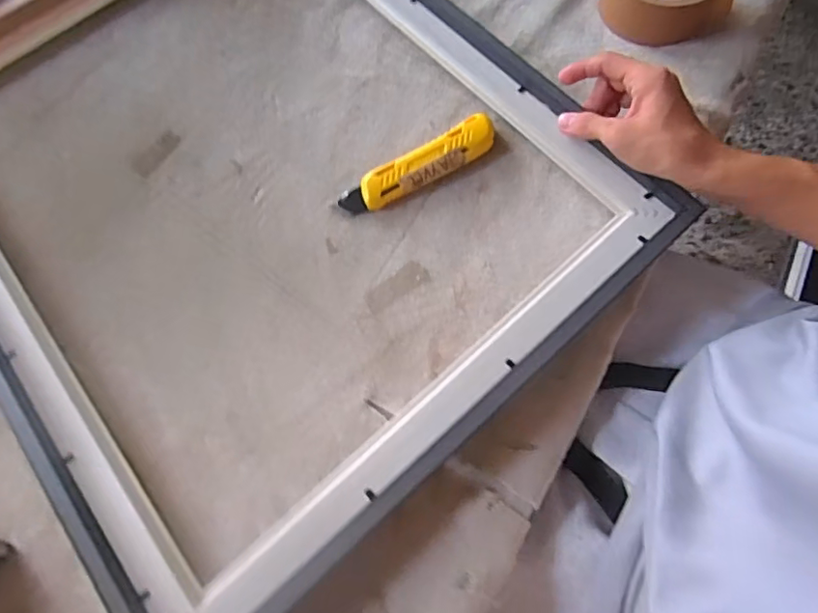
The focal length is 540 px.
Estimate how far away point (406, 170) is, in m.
0.45
